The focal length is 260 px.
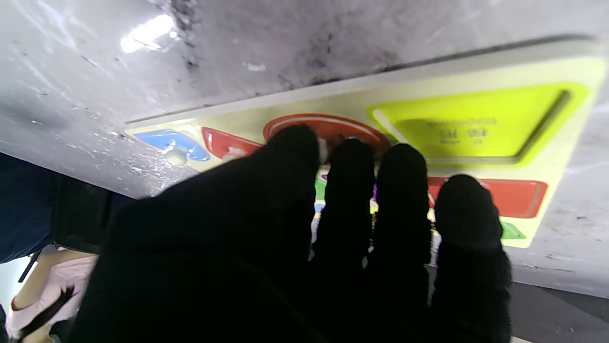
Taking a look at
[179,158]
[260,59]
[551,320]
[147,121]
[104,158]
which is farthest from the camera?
[551,320]

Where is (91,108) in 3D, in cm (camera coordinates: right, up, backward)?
(-13.7, 3.8, -16.3)

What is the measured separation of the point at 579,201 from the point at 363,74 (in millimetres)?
121

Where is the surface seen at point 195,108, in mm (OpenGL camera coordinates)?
(-54, 29, -127)

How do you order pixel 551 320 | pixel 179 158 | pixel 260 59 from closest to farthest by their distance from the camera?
pixel 260 59 < pixel 179 158 < pixel 551 320

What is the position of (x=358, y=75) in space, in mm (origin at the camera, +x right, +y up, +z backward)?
(16, 28, -79)

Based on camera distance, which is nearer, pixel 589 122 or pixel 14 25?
pixel 589 122

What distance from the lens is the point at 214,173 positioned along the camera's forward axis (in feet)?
0.23

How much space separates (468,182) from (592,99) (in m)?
0.04

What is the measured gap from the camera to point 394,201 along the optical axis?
0.328ft

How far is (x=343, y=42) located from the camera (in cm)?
7.0

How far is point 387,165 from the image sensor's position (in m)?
0.10

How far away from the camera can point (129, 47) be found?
9.6cm

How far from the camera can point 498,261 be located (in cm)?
9.1

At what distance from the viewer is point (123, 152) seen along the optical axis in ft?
0.81

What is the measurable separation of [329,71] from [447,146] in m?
0.05

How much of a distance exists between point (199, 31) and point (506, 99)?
3.58 inches

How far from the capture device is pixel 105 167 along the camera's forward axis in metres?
0.34

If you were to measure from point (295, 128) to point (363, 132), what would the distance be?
0.03 meters

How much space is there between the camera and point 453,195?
92 millimetres

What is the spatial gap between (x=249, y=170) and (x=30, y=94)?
0.20m

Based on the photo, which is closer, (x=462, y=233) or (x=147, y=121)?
(x=462, y=233)
